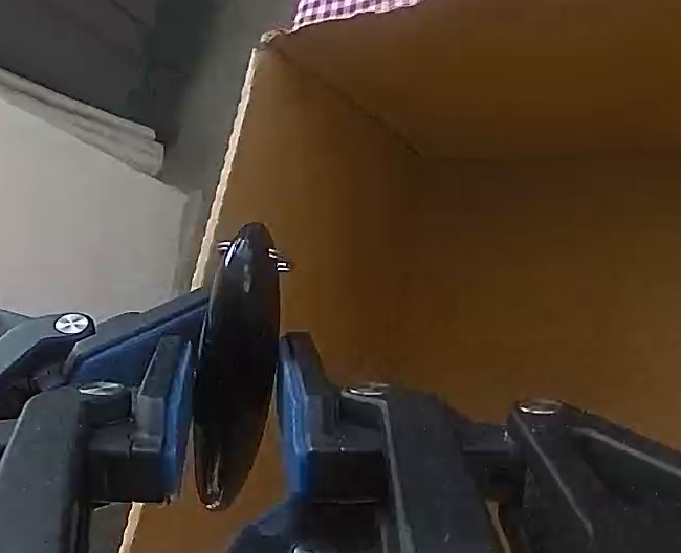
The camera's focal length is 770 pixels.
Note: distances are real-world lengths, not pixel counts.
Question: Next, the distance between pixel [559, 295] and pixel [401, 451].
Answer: ~22.3 centimeters

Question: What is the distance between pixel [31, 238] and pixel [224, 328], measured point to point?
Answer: ~94.0 centimeters

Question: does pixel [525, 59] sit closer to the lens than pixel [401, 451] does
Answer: No

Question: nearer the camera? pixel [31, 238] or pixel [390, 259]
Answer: Pixel [390, 259]

